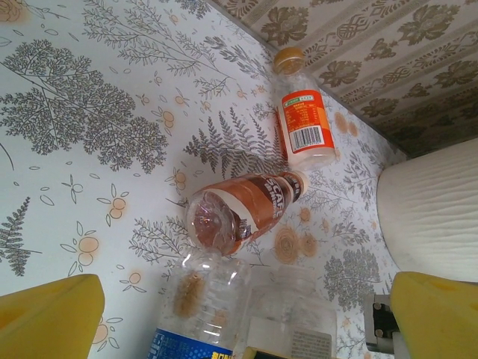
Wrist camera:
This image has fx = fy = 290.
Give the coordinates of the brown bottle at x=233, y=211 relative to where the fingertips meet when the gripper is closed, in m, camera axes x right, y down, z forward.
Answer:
(-0.008, -0.011, 0.123)
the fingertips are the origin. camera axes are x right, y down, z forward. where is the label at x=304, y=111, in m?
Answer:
(0.072, -0.114, 0.248)
